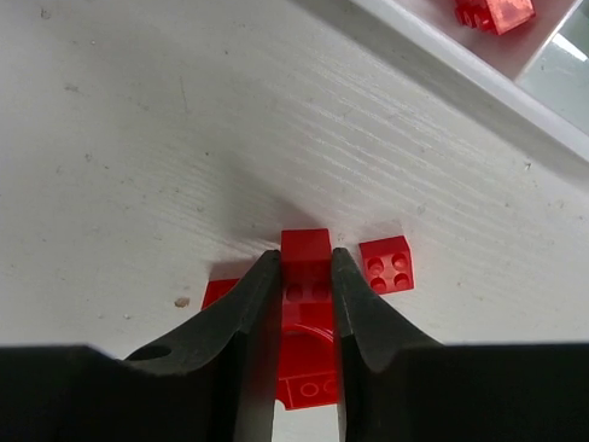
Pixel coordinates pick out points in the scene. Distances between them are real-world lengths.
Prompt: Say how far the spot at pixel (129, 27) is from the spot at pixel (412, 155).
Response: 90 millimetres

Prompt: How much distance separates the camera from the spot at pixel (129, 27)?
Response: 129 millimetres

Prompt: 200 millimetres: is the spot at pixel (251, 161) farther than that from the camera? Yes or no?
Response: no

